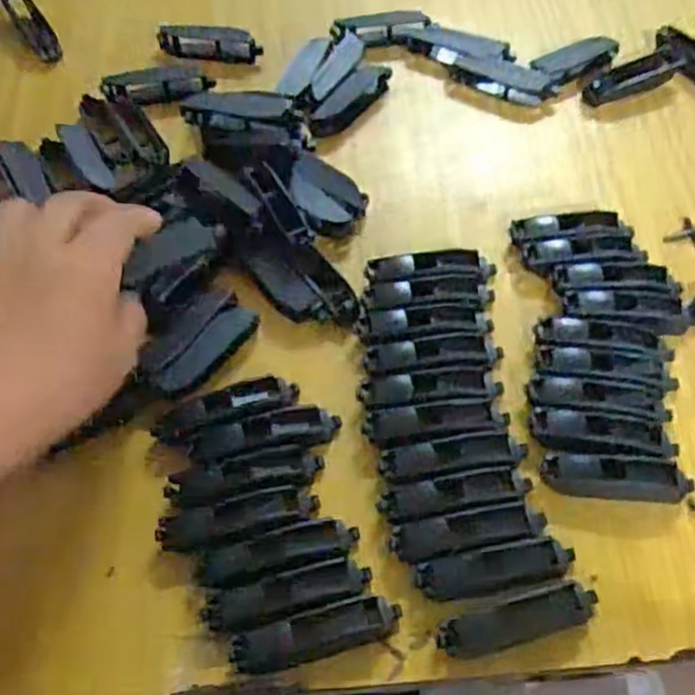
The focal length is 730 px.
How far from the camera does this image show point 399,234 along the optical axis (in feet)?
1.431

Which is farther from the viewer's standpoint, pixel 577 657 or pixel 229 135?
pixel 229 135

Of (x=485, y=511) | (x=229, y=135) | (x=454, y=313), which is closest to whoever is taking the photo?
(x=485, y=511)

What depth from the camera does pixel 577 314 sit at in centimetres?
39.7

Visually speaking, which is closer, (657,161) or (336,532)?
(336,532)

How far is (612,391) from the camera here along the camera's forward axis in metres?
0.376

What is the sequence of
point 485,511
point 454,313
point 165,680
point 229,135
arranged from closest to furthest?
point 165,680 < point 485,511 < point 454,313 < point 229,135

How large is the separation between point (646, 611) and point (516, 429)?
0.332 ft

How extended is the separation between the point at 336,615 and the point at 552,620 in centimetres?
9.7

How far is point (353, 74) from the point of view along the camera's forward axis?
0.505 metres

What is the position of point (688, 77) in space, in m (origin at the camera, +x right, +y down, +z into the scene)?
(0.237, -0.188, 0.505)

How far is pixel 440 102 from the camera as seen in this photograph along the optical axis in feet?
1.646

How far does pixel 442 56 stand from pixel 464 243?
0.163 meters

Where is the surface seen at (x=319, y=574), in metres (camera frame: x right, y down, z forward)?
(-0.013, 0.103, 0.329)

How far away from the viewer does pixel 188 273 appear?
39.4 centimetres

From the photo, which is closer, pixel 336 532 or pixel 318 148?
pixel 336 532

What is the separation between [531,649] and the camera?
32.1cm

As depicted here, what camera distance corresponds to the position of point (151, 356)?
375 mm

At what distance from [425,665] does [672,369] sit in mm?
203

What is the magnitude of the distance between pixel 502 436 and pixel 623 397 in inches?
2.68

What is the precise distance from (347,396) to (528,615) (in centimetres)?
13.6

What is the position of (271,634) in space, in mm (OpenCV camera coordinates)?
(-33, 124, 314)

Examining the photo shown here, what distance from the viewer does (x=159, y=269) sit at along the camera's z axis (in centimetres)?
38.7
